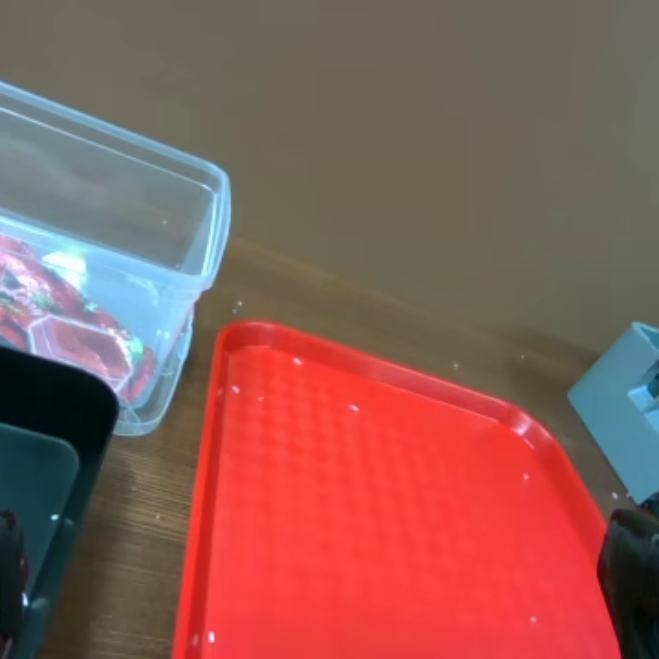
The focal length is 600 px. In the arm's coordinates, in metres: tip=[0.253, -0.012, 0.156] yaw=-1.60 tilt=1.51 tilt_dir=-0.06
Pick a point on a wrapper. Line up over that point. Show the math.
Wrapper: pixel (22, 301)
Where the gripper would land: below the image
Error right in the image: about -0.117 m
Error up in the image: about 0.220 m
Image right, in the arm's axes = (cos(yaw), sin(yaw)) = (cos(-1.60), sin(-1.60)) = (-0.029, -1.000)
Image up, in the arm's axes = (-sin(yaw), cos(yaw)) = (1.000, -0.029)
Move = error right * image right + error up * image up = -0.117 * (-0.029, -1.000) + 0.220 * (1.000, -0.029) = (0.223, 0.111) m
New position = tip + move = (0.253, -0.012) + (0.223, 0.111) = (0.476, 0.099) m
Distance to move = sqrt(0.223^2 + 0.111^2) = 0.249 m
Lined up before moving (within 0.02 m)? 0.249 >= 0.02, so no
